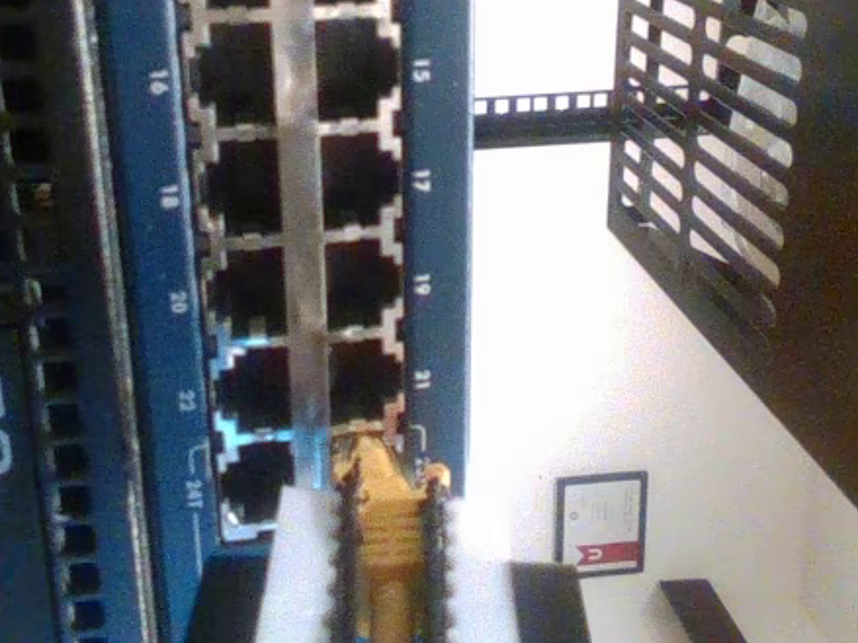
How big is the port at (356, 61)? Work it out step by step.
Real size ≈ 1.2 cm
Edge pixels: (355, 18), (359, 117)
Size in the image = √((359 − 355)² + (117 − 18)²) = 99 px
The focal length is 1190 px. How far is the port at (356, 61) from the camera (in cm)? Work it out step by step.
Depth = focal length × real size ÷ size in the image = 1190 × 1.2 ÷ 99 = 14.4 cm
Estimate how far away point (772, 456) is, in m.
4.83
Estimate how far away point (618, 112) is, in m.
0.60
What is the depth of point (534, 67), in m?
2.45
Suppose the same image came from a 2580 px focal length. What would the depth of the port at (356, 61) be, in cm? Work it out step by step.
Depth = focal length × real size ÷ size in the image = 2580 × 1.2 ÷ 99 = 31.3 cm
